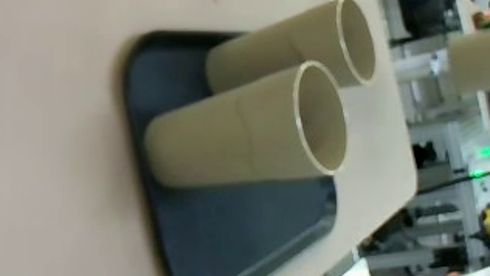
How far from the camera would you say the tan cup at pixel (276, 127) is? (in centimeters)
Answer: 39.2 centimeters
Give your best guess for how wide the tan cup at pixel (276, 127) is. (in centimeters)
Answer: 7.0 centimeters
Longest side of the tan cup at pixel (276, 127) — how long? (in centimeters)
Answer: 16.9 centimeters
